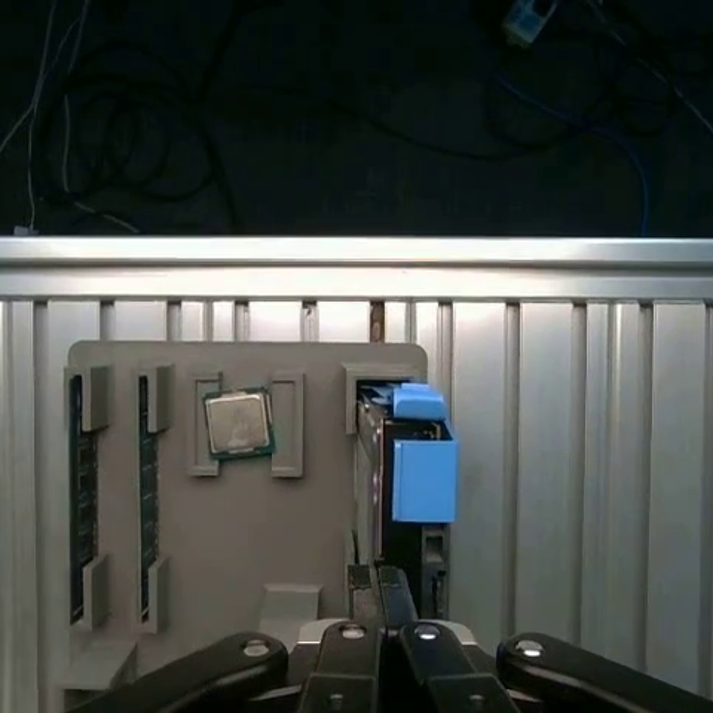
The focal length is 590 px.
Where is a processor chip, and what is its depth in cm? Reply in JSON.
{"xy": [239, 415], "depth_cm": 32.7}
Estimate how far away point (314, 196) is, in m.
1.17
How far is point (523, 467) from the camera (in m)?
0.35
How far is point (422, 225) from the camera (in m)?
1.17
